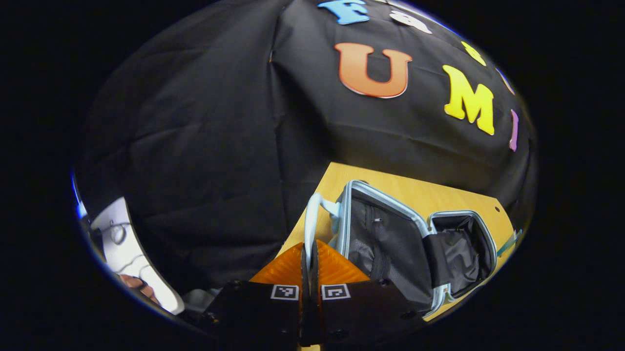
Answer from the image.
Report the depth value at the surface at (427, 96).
38.0 cm
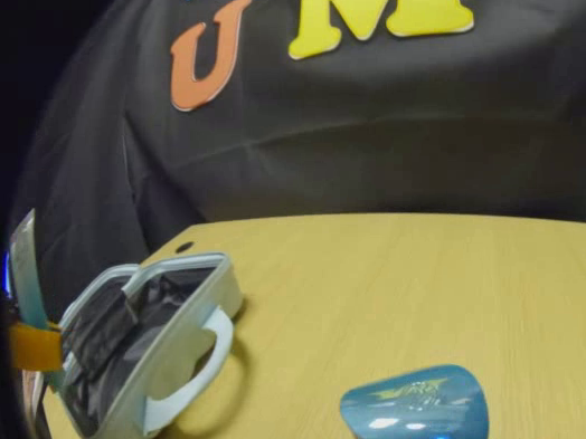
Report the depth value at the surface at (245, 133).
78.7 cm
